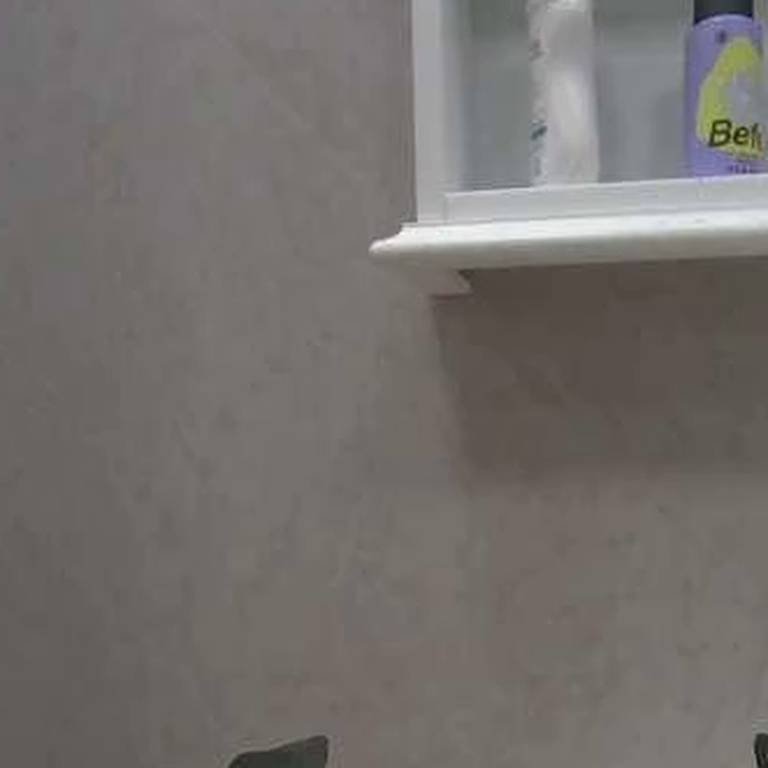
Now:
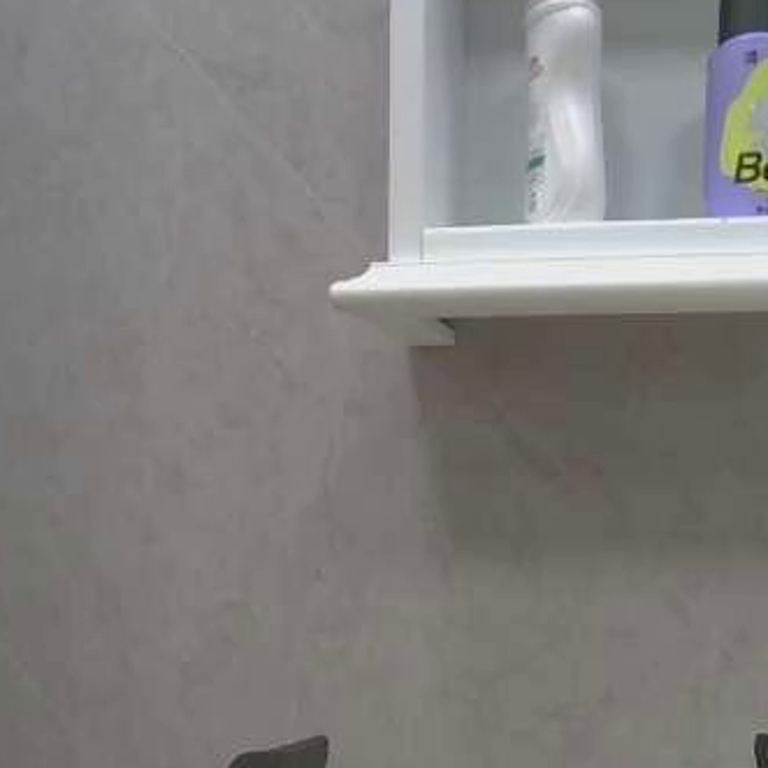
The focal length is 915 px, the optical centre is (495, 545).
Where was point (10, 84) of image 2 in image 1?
[62, 69]
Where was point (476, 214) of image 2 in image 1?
[489, 179]
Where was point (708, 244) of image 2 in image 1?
[689, 200]
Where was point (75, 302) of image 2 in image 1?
[129, 265]
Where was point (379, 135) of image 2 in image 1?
[398, 109]
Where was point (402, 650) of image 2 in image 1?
[431, 563]
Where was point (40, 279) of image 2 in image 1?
[97, 245]
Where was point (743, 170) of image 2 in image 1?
[716, 135]
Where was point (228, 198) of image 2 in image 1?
[264, 168]
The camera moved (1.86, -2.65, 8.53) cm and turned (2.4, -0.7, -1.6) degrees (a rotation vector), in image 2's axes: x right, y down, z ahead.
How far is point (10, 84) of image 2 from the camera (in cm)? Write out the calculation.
In image 1: (62, 69)
Lens distortion: small
Corrected for the turn = (62, 69) rotated by (-2.4, 0.7, 1.6) degrees = (97, 108)
Shift in x = 97 - 10 = 87 px
Pixels from centre = 97 - 495 = -398 px
Depth = (focal length * move right - pixels from centre * move ahead) / shift = (915 * 1.86 - (-398) * 8.53) / 87 = (1701.9 - (-3394.94)) / 87 = 5096.84 / 87 = 58.6 cm
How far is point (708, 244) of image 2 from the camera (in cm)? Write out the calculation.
In image 1: (689, 200)
Lens distortion: small
Corrected for the turn = (689, 200) rotated by (-2.4, 0.7, 1.6) degrees = (707, 248)
Shift in y = 248 - 244 = 4 px, too small to triangulate
Estimated depth ≈ 41.3 cm
